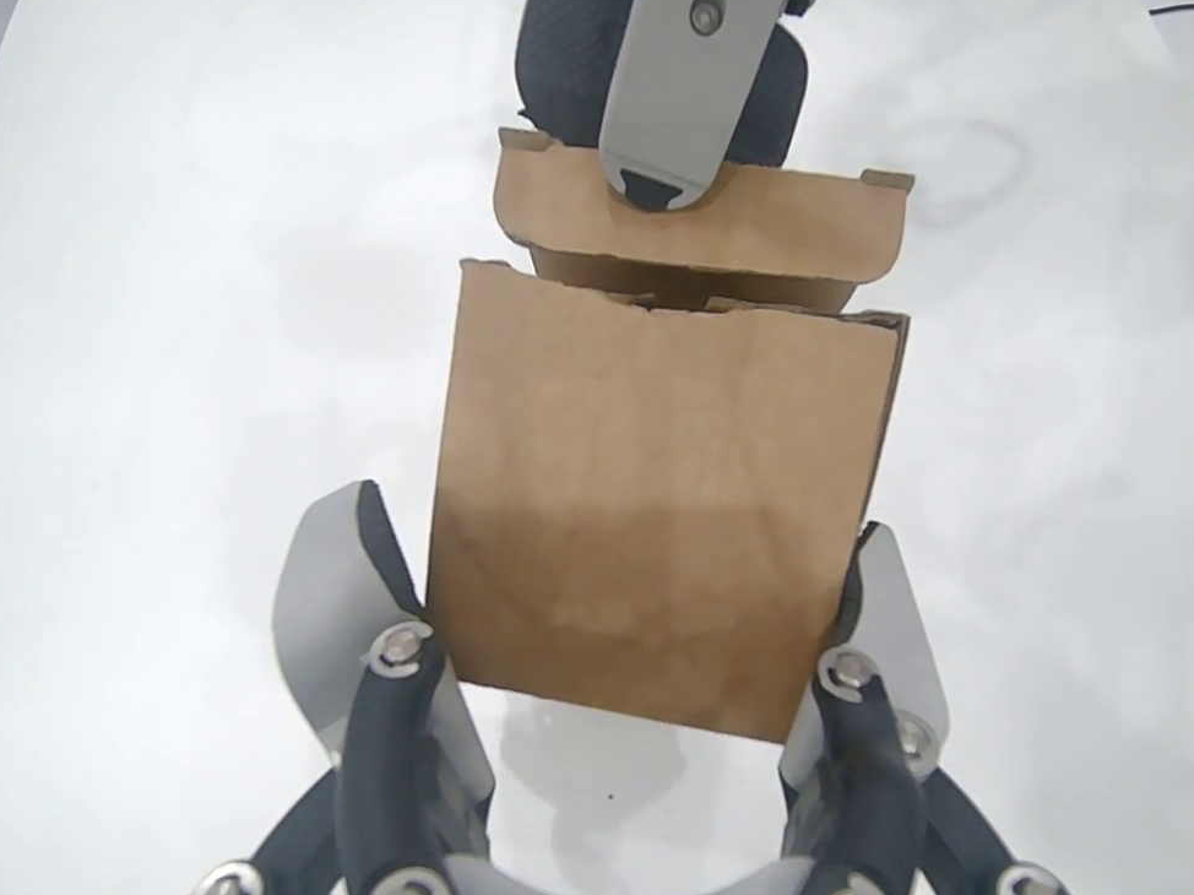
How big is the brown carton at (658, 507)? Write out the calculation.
Real size ≈ 9.1 cm
Edge pixels: (632, 714), (696, 207)
Size in the image = √((696 − 632)² + (714 − 207)²) = 511 px
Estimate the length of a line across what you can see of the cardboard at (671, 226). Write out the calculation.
Real size ≈ 7.1 cm
Edge pixels: (494, 206), (898, 252)
Size in the image = √((898 − 494)² + (252 − 206)²) = 407 px
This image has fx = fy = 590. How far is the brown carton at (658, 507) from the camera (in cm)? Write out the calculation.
Distance = focal length × real size / size in the image = 590 × 9.1 / 511 = 10.5 cm
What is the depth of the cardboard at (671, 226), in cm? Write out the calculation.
Distance = focal length × real size / size in the image = 590 × 7.1 / 407 = 10.3 cm
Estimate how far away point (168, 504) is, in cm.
20.7
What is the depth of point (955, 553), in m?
0.198
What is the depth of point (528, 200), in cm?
10.2
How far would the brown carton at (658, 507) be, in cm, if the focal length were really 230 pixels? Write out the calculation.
Distance = focal length × real size / size in the image = 230 × 9.1 / 511 = 4.1 cm
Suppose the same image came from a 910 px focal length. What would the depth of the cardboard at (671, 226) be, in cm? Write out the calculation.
Distance = focal length × real size / size in the image = 910 × 7.1 / 407 = 15.9 cm
